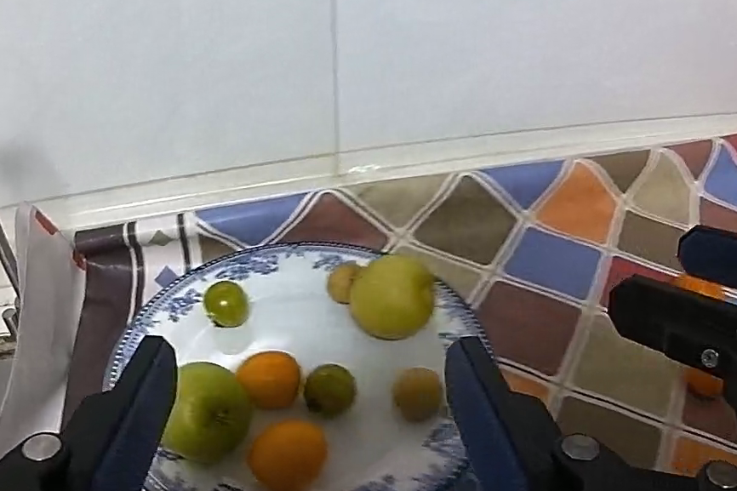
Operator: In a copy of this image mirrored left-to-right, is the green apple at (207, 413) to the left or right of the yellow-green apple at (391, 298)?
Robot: right
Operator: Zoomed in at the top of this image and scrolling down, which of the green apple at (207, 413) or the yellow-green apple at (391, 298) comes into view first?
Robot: the yellow-green apple
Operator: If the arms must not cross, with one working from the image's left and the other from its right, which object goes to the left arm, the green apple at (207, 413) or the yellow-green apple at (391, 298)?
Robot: the green apple
